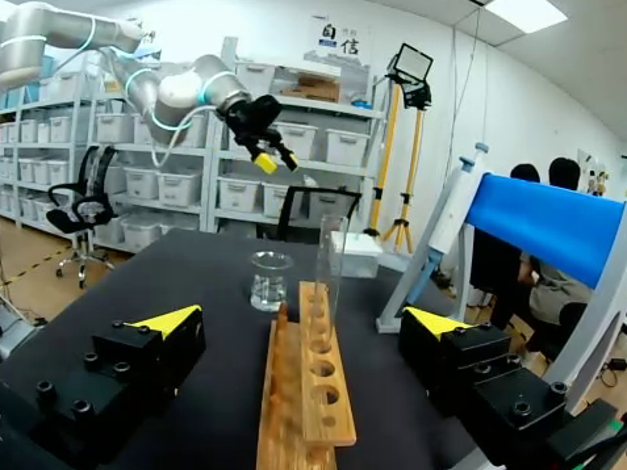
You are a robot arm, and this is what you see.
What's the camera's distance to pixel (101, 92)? about 1591 millimetres
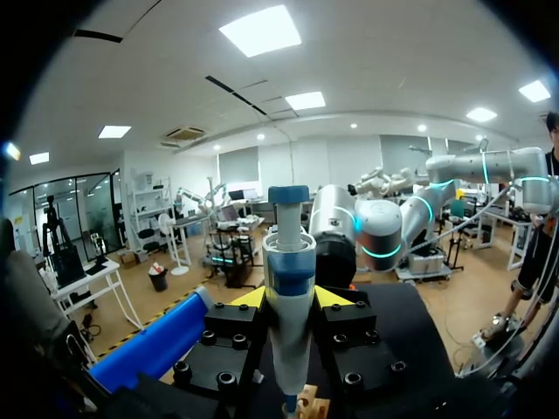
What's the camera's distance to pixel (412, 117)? about 2741 millimetres
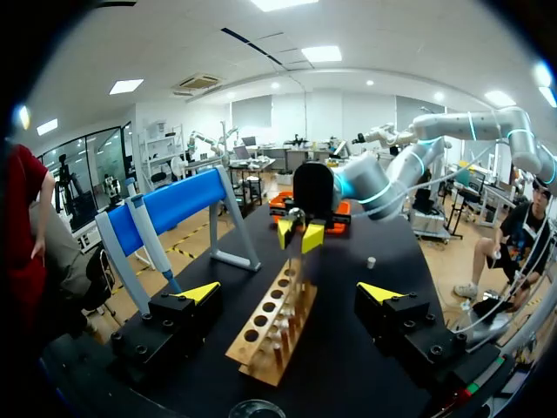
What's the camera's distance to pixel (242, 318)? about 336 millimetres
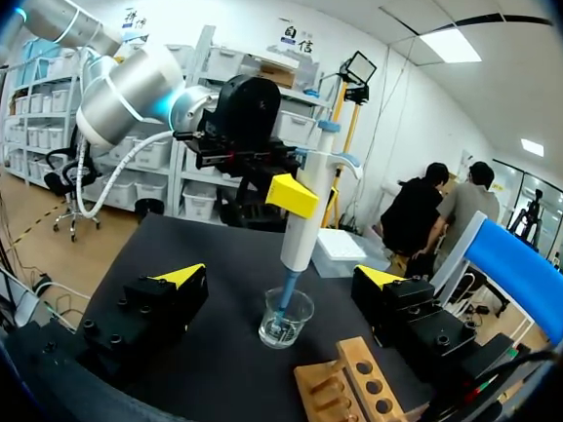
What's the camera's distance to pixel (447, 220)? about 1012 millimetres
